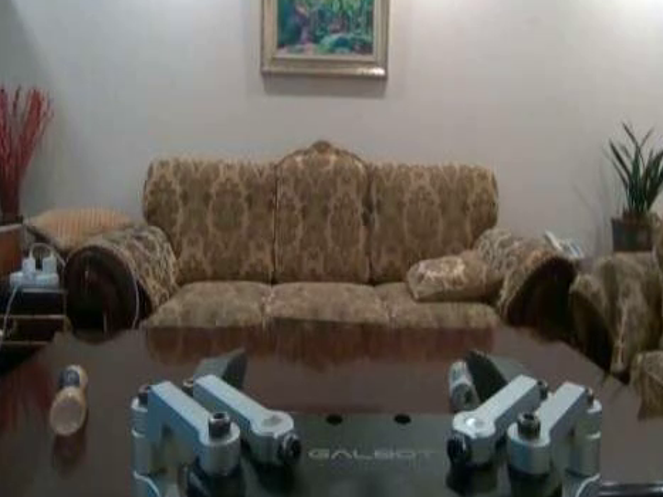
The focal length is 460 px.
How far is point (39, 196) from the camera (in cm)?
277.8
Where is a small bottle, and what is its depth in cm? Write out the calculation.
Position in the image: (68, 405)
Endpoints: (68, 365), (68, 435)
Apparent size = 435 − 365 = 70 px
Physical size ≈ 14.9 cm
Depth = focal length × physical size / apparent size = 460 × 14.9 / 70 = 97.9 cm
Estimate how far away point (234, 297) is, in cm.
215.7
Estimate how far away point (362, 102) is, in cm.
290.1
